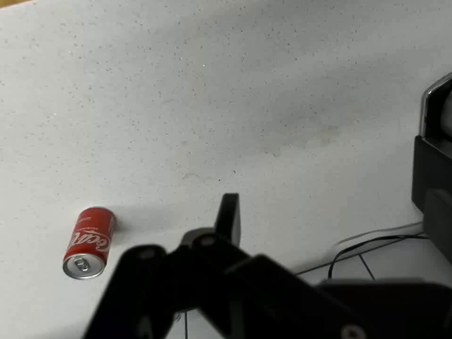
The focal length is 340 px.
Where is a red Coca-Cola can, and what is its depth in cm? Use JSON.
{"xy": [85, 259], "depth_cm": 48.4}
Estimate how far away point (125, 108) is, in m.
0.485
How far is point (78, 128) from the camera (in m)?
0.485
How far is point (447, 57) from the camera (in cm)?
55.8
